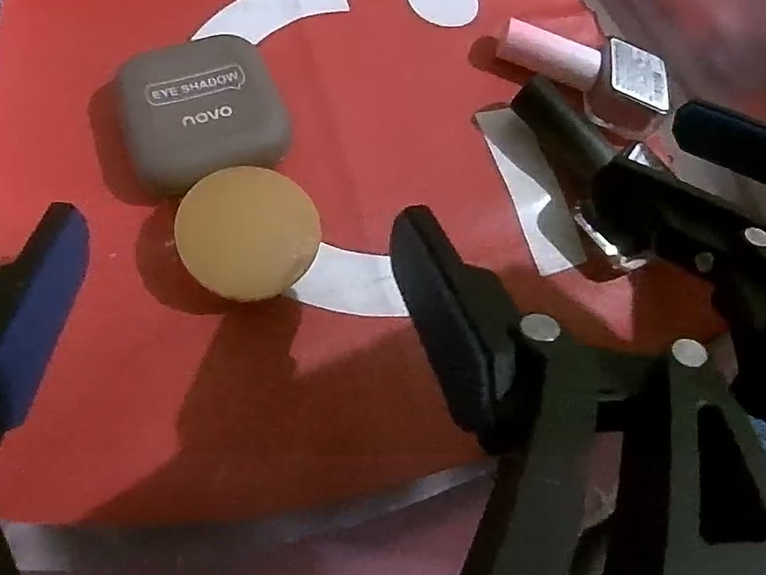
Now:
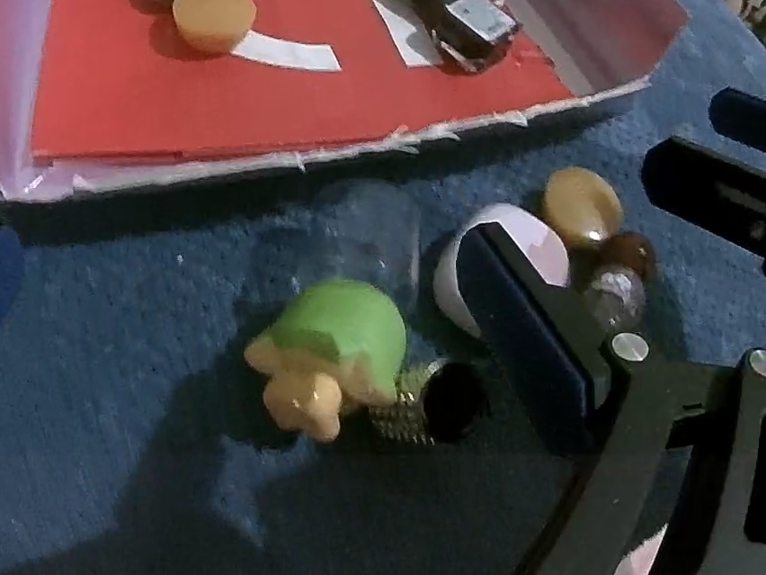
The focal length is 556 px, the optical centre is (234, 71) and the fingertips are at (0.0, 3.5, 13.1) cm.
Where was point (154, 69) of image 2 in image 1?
[152, 334]
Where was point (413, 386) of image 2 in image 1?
out of view
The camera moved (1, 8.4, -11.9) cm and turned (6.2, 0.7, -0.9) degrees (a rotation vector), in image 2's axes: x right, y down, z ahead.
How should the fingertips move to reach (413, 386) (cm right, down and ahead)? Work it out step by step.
In image 1: out of view, so can't triangulate
Estimated depth ≈ 12.8 cm
Right of the camera ≈ 4.9 cm
Down from the camera ≈ 8.6 cm
Offset = (right, down, depth) − fingertips = (4.9, 8.6, 12.8) − (0.0, 3.5, 13.1) = (4.9, 5.1, -0.3) cm
Would closing now pinch that exact spot? no
